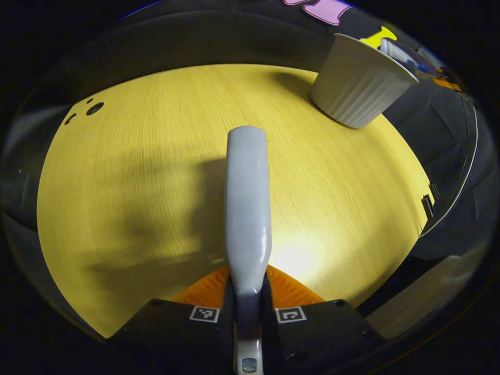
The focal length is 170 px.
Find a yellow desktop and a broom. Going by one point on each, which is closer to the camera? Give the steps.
Yellow desktop: at (135, 198), depth: about 19.9 cm
Broom: at (247, 202), depth: about 12.3 cm
Comparison: 12.3 < 19.9
Closer: broom
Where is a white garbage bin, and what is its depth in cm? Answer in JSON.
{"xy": [358, 83], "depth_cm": 22.0}
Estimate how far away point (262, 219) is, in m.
0.121
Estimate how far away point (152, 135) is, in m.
0.237
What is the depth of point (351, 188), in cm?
27.5
